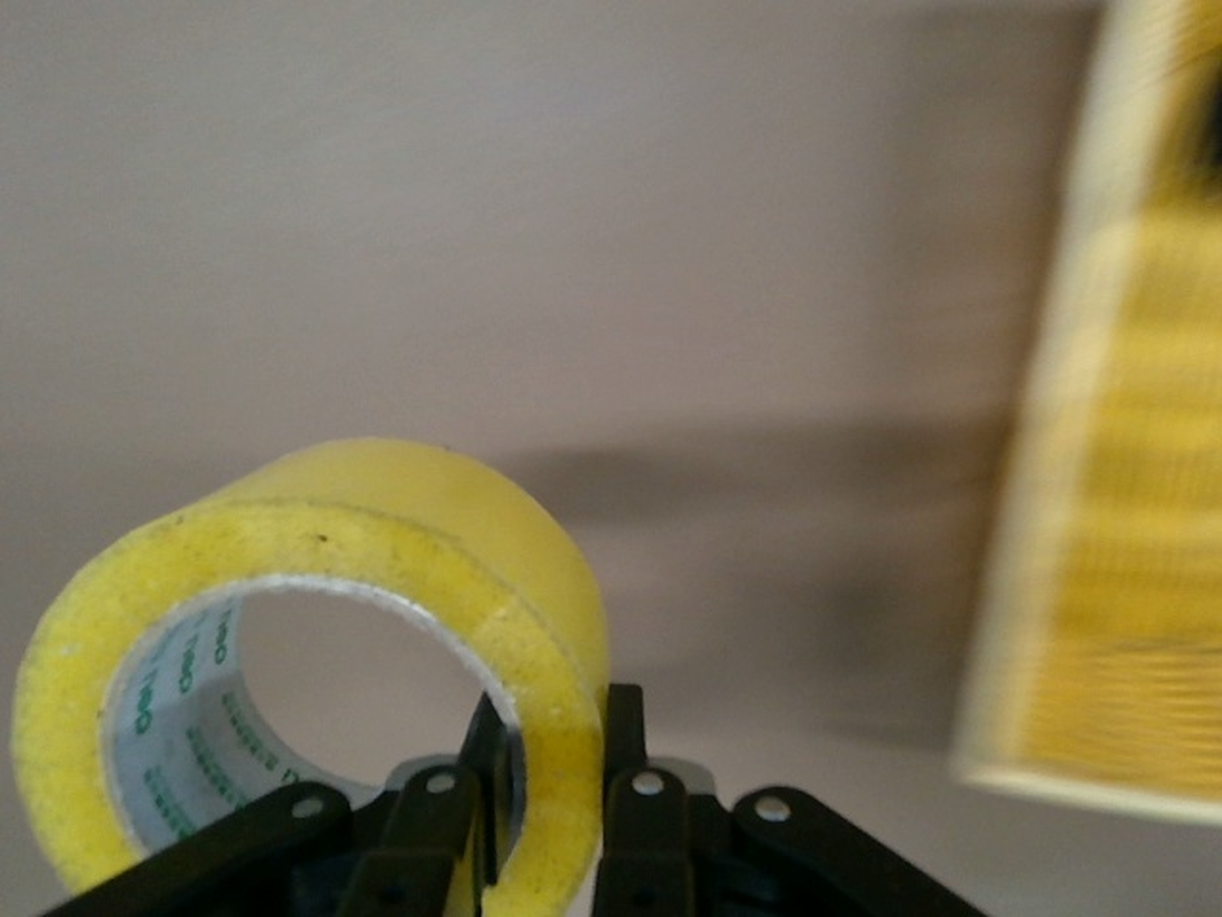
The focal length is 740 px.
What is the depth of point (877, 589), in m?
0.300
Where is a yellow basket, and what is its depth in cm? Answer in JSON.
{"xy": [1127, 480], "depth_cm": 28.3}
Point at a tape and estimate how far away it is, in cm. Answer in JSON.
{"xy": [365, 575], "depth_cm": 12.1}
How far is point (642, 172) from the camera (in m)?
0.269
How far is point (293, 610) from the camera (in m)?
0.318
